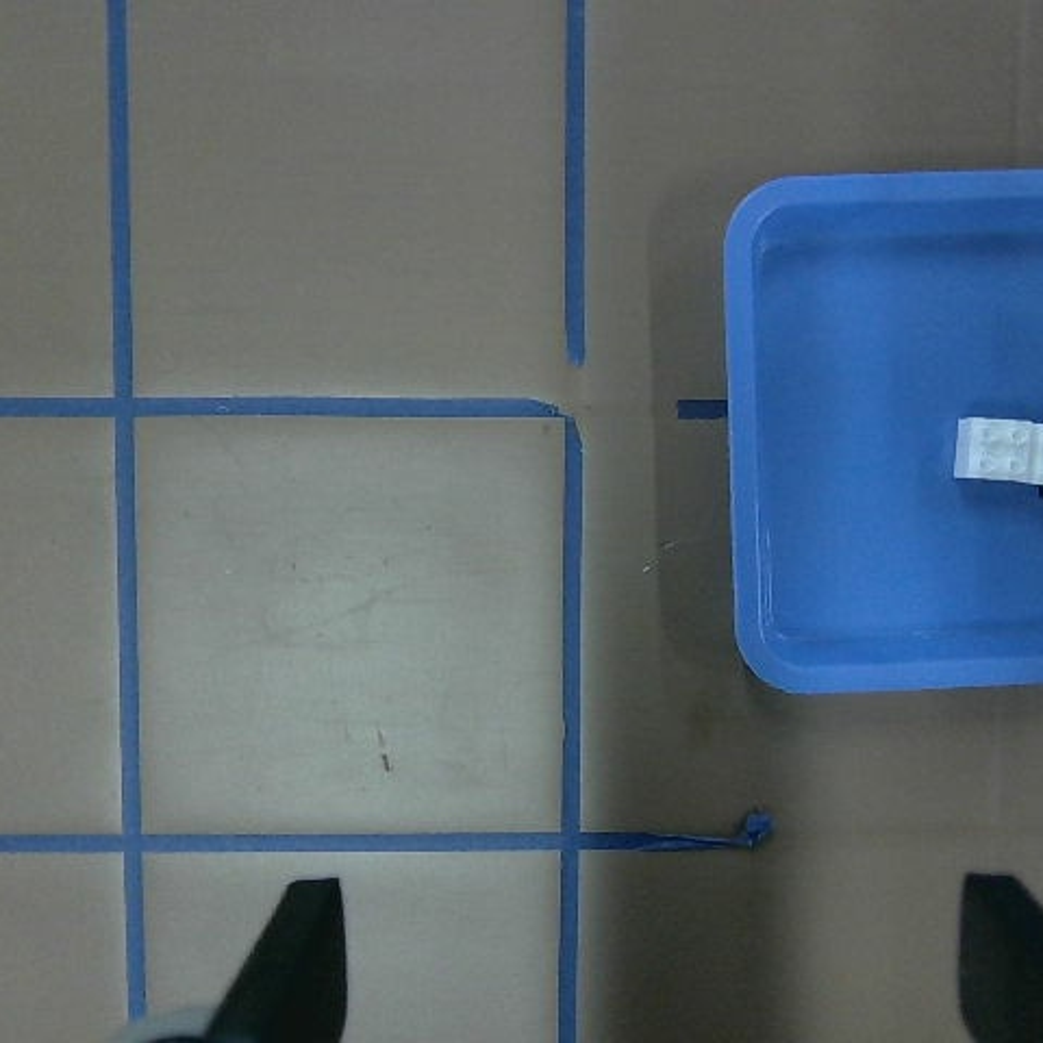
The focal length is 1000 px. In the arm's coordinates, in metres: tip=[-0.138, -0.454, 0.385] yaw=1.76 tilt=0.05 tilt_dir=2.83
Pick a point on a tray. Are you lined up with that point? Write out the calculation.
Tray: pixel (905, 305)
Where the gripper would land: (585, 587)
Gap right in the image ≈ 0.174 m
Gap up in the image ≈ 0.151 m
Image right, in the arm's axes = (cos(yaw), sin(yaw)) = (cos(1.76), sin(1.76)) = (-0.188, 0.982)
Image up, in the arm's axes = (-sin(yaw), cos(yaw)) = (-0.982, -0.188)
Move = gap right × image right + gap up × image up = 0.174 × (-0.188, 0.982) + 0.151 × (-0.982, -0.188) = (-0.181, 0.142) m
Goal = tip + move = (-0.138, -0.454) + (-0.181, 0.142) = (-0.319, -0.312) m
Distance to move = √((-0.181)² + 0.142²) = 0.230 m
Lined up (within 0.02 m)? 0.230 ≥ 0.02, so no
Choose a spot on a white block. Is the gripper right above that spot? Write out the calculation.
White block: pixel (996, 450)
Where the gripper would land: (585, 587)
Gap right in the image ≈ 0.217 m
Gap up in the image ≈ 0.073 m
Image right, in the arm's axes = (cos(yaw), sin(yaw)) = (cos(1.76), sin(1.76)) = (-0.188, 0.982)
Image up, in the arm's axes = (-sin(yaw), cos(yaw)) = (-0.982, -0.188)
Move = gap right × image right + gap up × image up = 0.217 × (-0.188, 0.982) + 0.073 × (-0.982, -0.188) = (-0.112, 0.199) m
Goal = tip + move = (-0.138, -0.454) + (-0.112, 0.199) = (-0.250, -0.255) m
Distance to move = √((-0.112)² + 0.199²) = 0.228 m
Lined up (within 0.02 m)? 0.228 ≥ 0.02, so no
